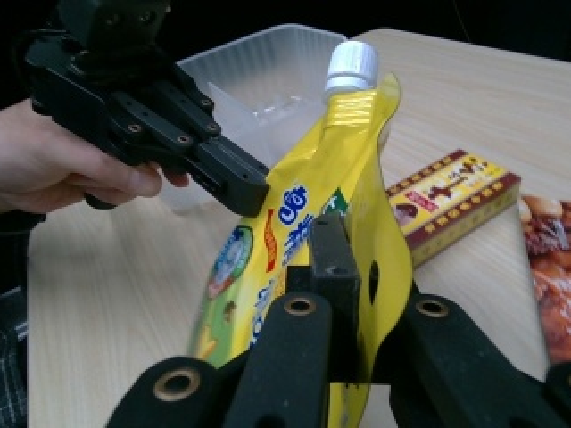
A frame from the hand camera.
the point at (562, 172) distance from lens - 11.6 inches
range to the point at (557, 65) - 17.0 inches
the point at (557, 38) camera depth - 45.0 inches
closest between the point at (318, 248) and the point at (93, 243) - the point at (318, 248)
distance from camera to the point at (125, 122) - 7.5 inches
the point at (473, 36) distance from viewpoint - 51.8 inches
